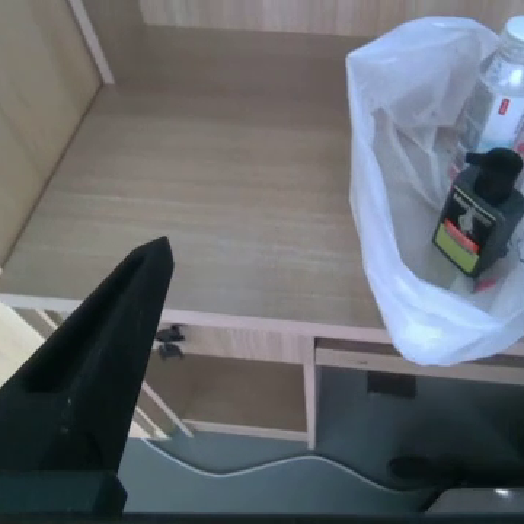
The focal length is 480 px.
<question>Looking at the black bottle @ 486,205, how wide is it?</question>
<answer>6.1 centimeters</answer>
<question>How much is the distance from the black bottle @ 486,205 to the black cap @ 499,165?</question>
<answer>3.8 centimeters</answer>
